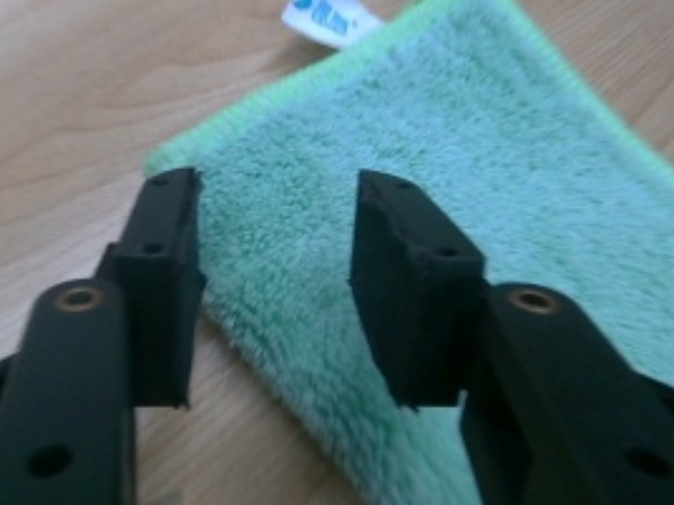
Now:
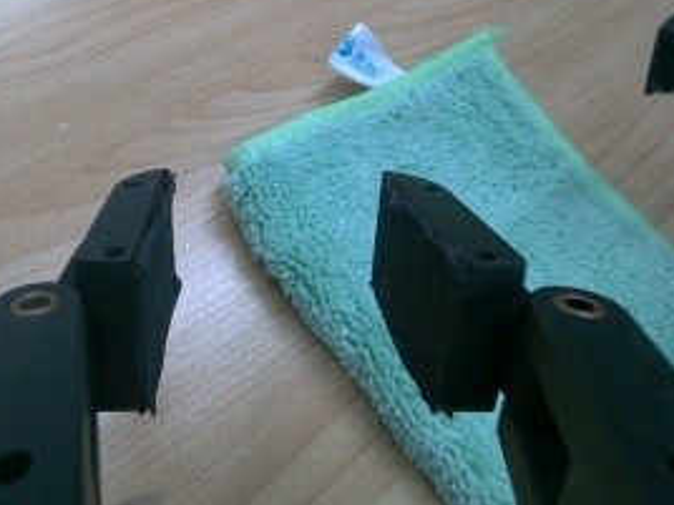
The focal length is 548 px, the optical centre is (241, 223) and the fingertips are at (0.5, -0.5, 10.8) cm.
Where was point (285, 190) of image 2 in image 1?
[223, 206]
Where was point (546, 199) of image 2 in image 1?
[574, 179]
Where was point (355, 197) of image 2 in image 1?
[319, 206]
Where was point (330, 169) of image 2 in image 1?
[284, 170]
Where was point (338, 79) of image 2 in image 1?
[298, 39]
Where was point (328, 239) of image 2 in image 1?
[285, 266]
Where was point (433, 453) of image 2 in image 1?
out of view
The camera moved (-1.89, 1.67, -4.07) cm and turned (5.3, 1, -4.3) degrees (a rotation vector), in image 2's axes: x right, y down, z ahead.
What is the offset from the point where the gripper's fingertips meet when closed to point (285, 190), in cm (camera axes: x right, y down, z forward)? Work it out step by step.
Same point in image 1: (223, 206)
Lens distortion: small
Without the rotation = (223, 206) rotated by (-5.3, -1, 4.3) degrees = (213, 255)
Disparity in x = 213 - 285 = -72 px
Pixels from centre = 213 - 241 = -28 px
Depth = (focal length * move right - pixels from centre * move ahead) / disparity = (548 * (-1.89) - (-28) * (-4.07)) / (-72) = (-1035.72 - 113.96) / (-72) = -1149.68 / (-72) = 16.0 cm
Right of the camera = (x - centre x) * depth / focal length = (285 - 241) * 16.0 / 548 = 1.3 cm
Down from the camera = (y - centre y) * depth / focal length = (190 - 223) * 16.0 / 548 = -1.0 cm
From the fingertips = (right, down, depth) - fingertips = (1.3, -1.0, 16.0) - (0.5, -0.5, 10.8) = (0.8, -0.5, 5.2) cm
Would closing now pinch that exact spot? no
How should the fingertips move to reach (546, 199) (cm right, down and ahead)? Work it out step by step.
Same point in image 1: (574, 179)
Lens distortion: small
Without the rotation = (574, 179) rotated by (-5.3, -1, 4.3) degrees = (561, 254)
Disparity in y = 254 - 199 = 55 px
Pixels from centre = 254 - 223 = 31 px
Depth = (focal length * move down - pixels from centre * move ahead) / disparity = (548 * 1.67 - 31 * (-4.07)) / 55 = (915.16 - (-126.17)) / 55 = 1041.33 / 55 = 18.9 cm
Right of the camera = (x - centre x) * depth / focal length = (546 - 241) * 18.9 / 548 = 10.5 cm
Down from the camera = (y - centre y) * depth / focal length = (199 - 223) * 18.9 / 548 = -0.8 cm
From the fingertips = (right, down, depth) - fingertips = (10.5, -0.8, 18.9) - (0.5, -0.5, 10.8) = (10.0, -0.3, 8.1) cm
Would closing now pinch that exact spot? no
